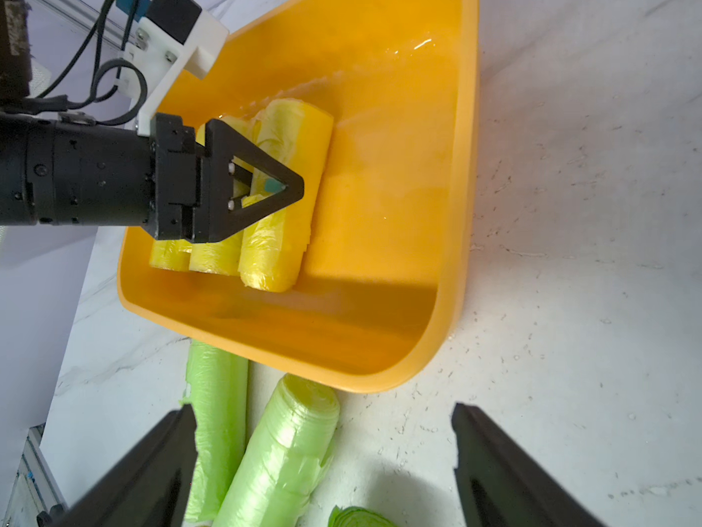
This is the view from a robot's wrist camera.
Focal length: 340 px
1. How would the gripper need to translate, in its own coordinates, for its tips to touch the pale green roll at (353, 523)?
1.9 centimetres right, 13.7 centimetres down and 4.2 centimetres forward
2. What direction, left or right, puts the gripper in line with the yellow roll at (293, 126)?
Left
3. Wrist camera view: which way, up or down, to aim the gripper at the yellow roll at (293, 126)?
Up
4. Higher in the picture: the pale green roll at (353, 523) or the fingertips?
The fingertips
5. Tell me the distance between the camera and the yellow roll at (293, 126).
26.5 centimetres
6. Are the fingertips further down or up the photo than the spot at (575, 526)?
Up
